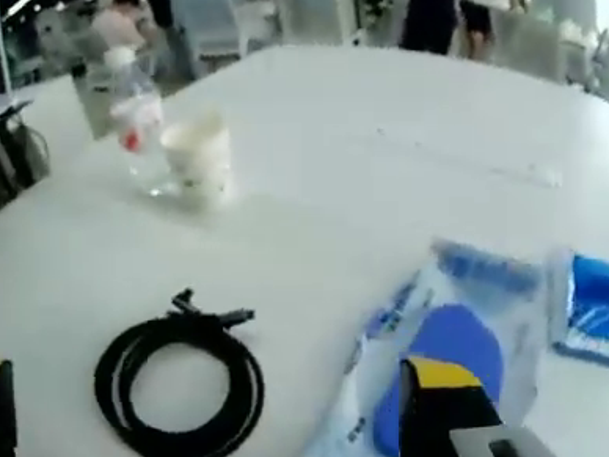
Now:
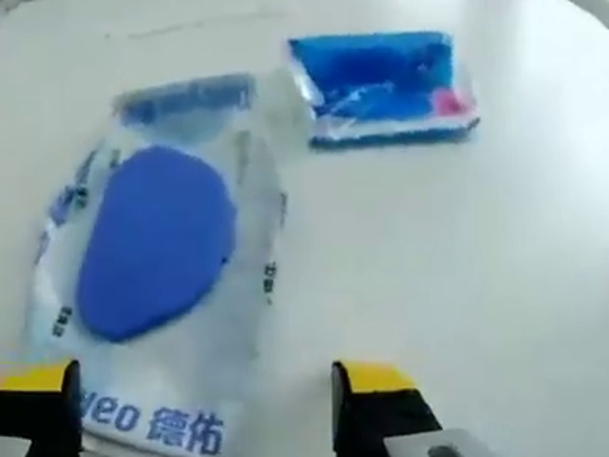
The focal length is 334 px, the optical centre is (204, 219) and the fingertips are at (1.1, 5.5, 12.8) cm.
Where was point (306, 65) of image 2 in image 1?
[575, 280]
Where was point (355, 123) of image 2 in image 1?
[584, 337]
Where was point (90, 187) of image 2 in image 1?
[404, 317]
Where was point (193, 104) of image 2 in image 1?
[495, 278]
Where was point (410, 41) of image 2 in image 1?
out of view
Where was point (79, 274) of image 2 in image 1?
[383, 395]
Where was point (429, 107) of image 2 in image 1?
out of view
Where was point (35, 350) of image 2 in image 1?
[325, 446]
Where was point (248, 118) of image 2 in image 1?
[530, 312]
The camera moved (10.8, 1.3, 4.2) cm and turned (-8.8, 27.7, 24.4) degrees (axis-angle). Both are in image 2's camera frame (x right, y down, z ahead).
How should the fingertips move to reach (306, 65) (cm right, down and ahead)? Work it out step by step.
Match in image 1: (575, 280)
Lens distortion: too large to triangulate
Estimated depth ≈ 18.2 cm
Right of the camera ≈ 6.3 cm
Down from the camera ≈ -9.5 cm
Offset = (right, down, depth) - fingertips = (6.3, -9.5, 18.2) - (1.1, 5.5, 12.8) = (5.2, -15.0, 5.4) cm
Between the fingers? no
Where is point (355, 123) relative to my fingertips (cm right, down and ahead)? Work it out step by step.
Match in image 1: (584, 337)
Lens distortion: too large to triangulate
Estimated depth ≈ 17.9 cm
Right of the camera ≈ 9.0 cm
Down from the camera ≈ -5.8 cm
Offset = (right, down, depth) - fingertips = (9.0, -5.8, 17.9) - (1.1, 5.5, 12.8) = (7.9, -11.3, 5.1) cm
Between the fingers? no
